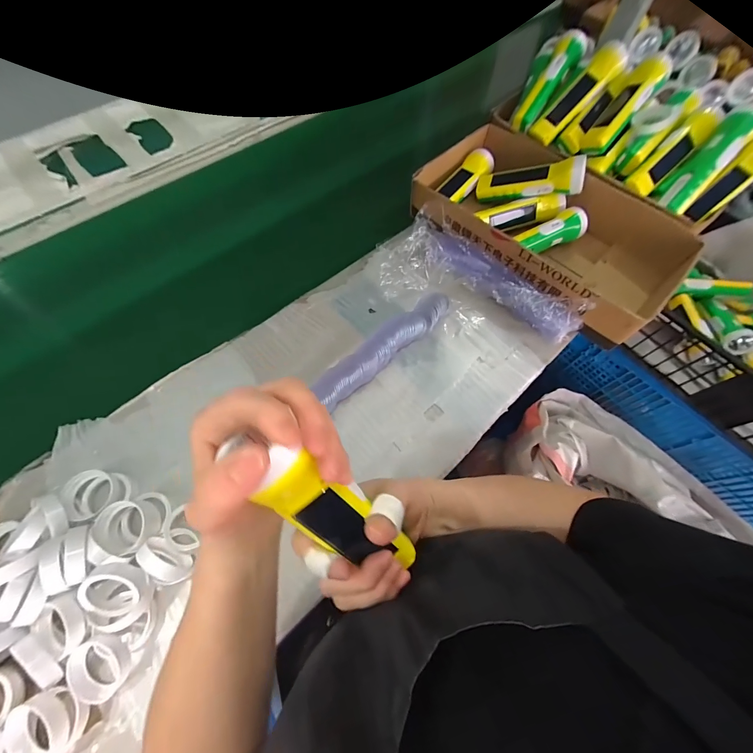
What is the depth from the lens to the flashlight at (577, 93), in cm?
55.4
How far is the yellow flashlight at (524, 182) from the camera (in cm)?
55.8
